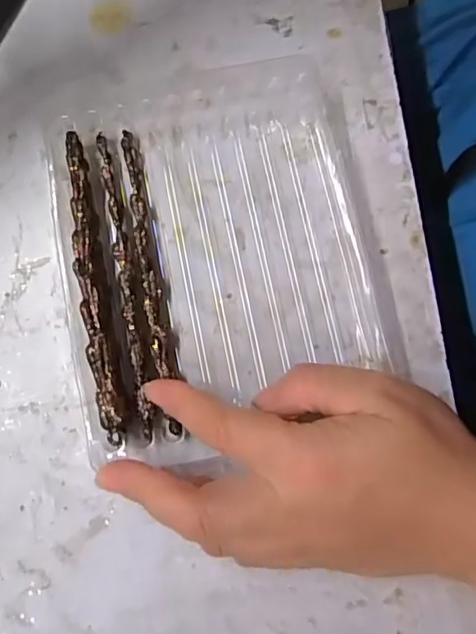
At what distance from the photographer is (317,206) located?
0.900 ft

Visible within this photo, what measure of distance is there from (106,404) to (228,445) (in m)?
0.06

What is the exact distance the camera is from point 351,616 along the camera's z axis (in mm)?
234

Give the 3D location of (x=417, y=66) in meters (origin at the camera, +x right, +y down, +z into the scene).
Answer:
(0.137, -0.192, 0.400)

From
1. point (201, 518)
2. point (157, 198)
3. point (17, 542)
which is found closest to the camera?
point (201, 518)

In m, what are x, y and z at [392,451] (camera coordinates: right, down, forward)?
(0.057, 0.049, 0.195)

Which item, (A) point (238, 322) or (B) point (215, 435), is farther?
(A) point (238, 322)

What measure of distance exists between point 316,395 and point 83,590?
136 mm

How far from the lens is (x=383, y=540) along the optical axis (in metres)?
0.20

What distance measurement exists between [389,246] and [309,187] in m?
0.05

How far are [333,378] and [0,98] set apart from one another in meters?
0.23

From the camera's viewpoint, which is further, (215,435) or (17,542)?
(17,542)

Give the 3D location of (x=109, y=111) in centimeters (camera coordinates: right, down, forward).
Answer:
(-6.9, -11.0, 28.4)

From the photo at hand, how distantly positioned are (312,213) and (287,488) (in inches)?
5.54

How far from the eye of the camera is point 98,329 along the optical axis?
0.24 m

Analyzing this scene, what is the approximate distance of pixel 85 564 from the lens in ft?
0.79

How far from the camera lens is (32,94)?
0.29m

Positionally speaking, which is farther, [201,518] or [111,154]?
[111,154]

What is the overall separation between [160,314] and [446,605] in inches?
7.13

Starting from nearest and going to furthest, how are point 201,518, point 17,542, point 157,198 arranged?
point 201,518, point 17,542, point 157,198

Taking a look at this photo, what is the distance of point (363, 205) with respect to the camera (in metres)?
0.27

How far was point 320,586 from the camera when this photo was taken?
23.8cm

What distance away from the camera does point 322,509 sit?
0.20 metres
